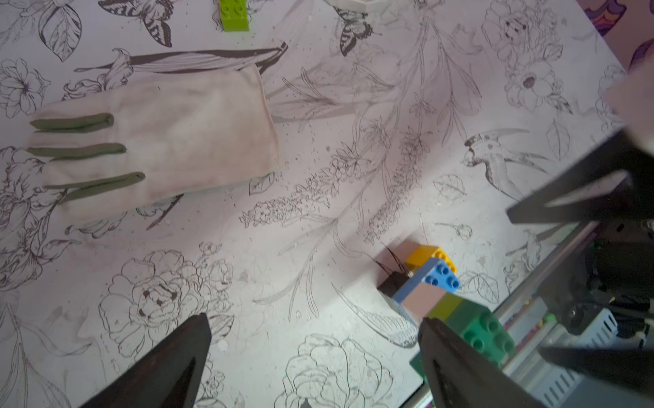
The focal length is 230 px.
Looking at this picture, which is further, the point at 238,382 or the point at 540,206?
the point at 238,382

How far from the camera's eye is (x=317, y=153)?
293 millimetres

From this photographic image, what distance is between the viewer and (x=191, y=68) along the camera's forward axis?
0.935ft

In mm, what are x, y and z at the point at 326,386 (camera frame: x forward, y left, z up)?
(264, -12, -201)

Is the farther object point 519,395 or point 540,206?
point 540,206

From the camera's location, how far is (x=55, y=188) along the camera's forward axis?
24.0cm

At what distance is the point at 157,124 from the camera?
10.25 inches

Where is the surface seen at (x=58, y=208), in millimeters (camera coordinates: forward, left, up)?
(248, 280, -8)

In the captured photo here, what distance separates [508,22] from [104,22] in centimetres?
56.7

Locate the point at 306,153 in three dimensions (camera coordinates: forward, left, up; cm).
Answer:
(29.1, 1.2, 5.6)

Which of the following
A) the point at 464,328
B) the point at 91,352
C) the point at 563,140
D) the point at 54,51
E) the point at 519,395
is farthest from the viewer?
the point at 563,140

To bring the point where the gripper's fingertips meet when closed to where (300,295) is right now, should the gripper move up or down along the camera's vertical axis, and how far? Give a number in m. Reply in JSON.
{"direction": "down", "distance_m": 0.055}

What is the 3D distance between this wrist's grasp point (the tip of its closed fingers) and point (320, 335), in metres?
0.200

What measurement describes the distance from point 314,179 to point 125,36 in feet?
0.929

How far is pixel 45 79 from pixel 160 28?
139 millimetres

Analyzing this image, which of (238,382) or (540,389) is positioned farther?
(540,389)

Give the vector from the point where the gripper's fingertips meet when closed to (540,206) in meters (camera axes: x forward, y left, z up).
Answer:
(0.065, -0.157, 0.047)

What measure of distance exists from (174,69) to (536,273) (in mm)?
536

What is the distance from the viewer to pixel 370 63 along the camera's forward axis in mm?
317

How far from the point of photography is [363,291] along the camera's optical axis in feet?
0.922

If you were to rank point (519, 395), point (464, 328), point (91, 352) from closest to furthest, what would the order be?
1. point (519, 395)
2. point (464, 328)
3. point (91, 352)

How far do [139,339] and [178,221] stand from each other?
12.3 cm

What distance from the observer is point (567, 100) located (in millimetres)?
355

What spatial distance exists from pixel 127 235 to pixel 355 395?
311 mm

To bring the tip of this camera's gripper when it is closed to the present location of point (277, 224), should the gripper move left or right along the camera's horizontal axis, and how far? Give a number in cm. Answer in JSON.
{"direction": "left", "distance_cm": 4.7}

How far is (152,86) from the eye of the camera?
0.262 meters

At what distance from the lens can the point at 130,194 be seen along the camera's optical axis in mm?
253
